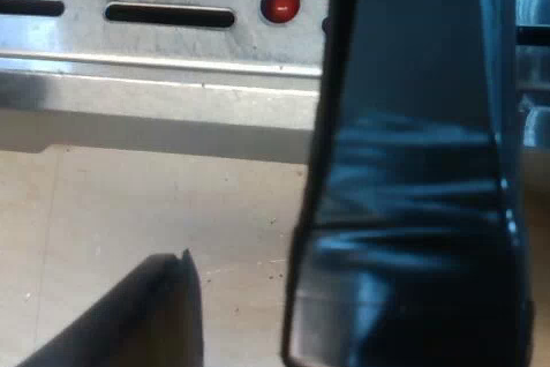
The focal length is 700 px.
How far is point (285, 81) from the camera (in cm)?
18.7
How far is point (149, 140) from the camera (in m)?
0.213
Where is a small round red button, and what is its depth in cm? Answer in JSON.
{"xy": [280, 4], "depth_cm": 19.0}
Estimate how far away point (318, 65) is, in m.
0.186
